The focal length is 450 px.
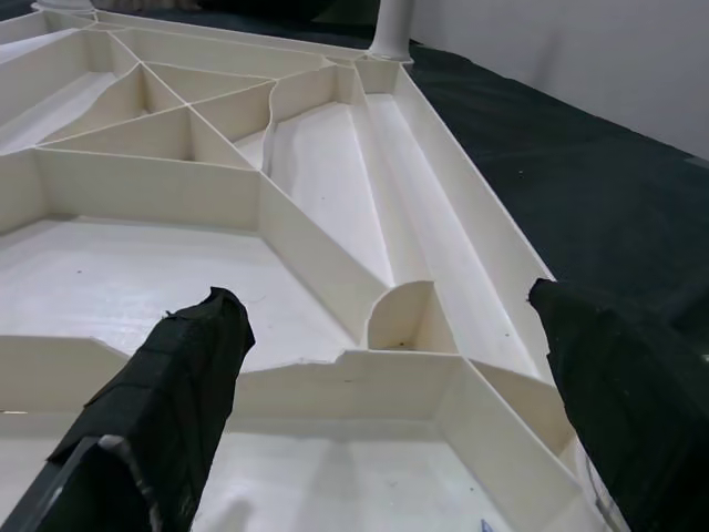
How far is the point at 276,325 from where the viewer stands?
17.5cm

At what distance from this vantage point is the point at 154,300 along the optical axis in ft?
0.580

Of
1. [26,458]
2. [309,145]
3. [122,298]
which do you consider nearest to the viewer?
[26,458]

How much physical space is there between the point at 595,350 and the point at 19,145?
0.959 ft

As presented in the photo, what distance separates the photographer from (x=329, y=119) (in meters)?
0.370

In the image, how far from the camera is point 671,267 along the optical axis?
0.905 feet

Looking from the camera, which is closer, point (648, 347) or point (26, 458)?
point (648, 347)

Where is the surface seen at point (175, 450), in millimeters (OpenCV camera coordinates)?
(-27, 28, 68)

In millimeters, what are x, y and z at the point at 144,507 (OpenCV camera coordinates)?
(-29, 33, 61)

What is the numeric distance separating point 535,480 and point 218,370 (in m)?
0.092

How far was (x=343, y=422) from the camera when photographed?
0.472 ft

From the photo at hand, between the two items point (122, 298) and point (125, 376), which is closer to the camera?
point (125, 376)

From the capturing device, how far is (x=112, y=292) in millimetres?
176

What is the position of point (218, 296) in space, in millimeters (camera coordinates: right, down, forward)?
(-29, 6, 93)

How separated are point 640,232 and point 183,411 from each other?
331 mm

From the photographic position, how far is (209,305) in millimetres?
87

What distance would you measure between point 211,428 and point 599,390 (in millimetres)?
68

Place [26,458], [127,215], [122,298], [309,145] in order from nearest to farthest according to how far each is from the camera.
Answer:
[26,458], [122,298], [127,215], [309,145]

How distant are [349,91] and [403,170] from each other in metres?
0.139

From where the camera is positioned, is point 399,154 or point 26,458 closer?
point 26,458

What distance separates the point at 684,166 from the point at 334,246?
445mm

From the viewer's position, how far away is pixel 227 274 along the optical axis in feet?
0.642

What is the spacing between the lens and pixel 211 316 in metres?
0.081
